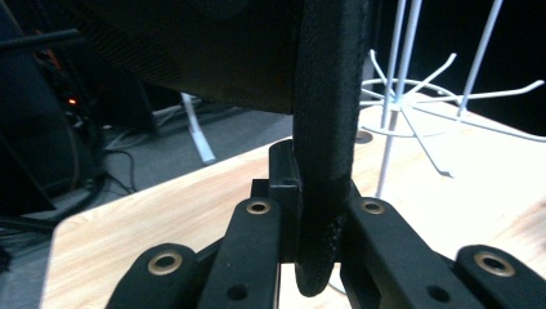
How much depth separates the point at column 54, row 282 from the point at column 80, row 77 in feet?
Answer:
4.1
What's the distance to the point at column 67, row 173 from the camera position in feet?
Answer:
4.5
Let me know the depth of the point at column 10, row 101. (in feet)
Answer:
3.7
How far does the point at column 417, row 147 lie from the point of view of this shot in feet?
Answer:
1.7
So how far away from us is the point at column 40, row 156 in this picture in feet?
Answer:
4.2
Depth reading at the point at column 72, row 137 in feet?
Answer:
4.3
